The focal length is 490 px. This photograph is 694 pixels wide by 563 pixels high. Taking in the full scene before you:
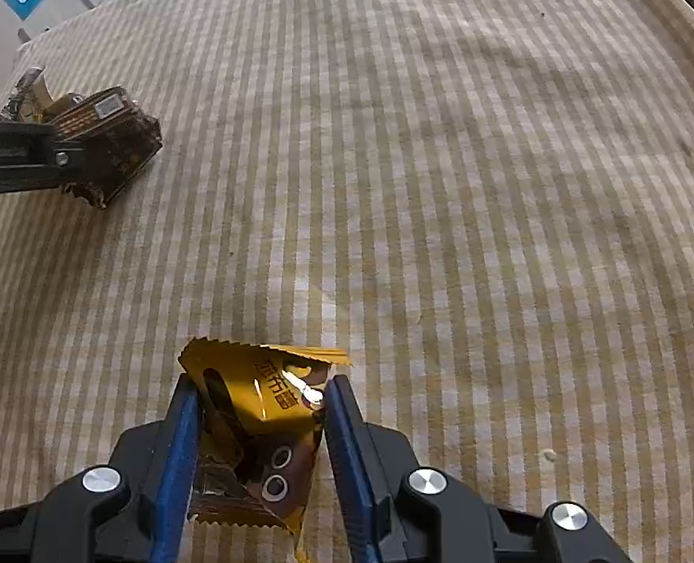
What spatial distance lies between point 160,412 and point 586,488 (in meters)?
0.156

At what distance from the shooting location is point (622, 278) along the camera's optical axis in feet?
0.522

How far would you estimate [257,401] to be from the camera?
11.1 centimetres

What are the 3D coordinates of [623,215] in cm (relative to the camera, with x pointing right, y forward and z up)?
(11.1, 16.9, 2.5)

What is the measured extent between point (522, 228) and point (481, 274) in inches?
1.02

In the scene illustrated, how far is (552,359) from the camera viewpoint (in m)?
0.153

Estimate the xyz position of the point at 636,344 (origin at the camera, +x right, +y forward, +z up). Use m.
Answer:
(0.103, 0.147, -0.022)

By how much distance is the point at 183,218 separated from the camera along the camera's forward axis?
21.5 cm

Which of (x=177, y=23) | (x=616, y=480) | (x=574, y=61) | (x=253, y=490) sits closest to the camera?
(x=253, y=490)

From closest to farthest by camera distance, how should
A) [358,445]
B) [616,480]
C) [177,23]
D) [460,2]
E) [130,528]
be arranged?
[130,528] < [358,445] < [616,480] < [460,2] < [177,23]

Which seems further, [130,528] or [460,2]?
[460,2]

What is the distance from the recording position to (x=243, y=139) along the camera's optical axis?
0.229m

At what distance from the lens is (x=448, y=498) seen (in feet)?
0.241

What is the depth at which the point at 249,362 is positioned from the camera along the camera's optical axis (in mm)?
118

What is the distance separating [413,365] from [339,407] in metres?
0.064

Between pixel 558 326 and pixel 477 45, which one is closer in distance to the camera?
pixel 558 326

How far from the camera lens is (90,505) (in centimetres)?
6.2

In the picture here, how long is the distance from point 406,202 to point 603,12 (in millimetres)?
185

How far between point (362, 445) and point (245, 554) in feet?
0.293

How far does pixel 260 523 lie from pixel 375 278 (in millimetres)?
98

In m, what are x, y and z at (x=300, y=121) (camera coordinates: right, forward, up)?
(-0.021, 0.227, 0.078)

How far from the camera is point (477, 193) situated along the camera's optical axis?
0.616 feet

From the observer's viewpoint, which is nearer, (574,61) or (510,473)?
(510,473)
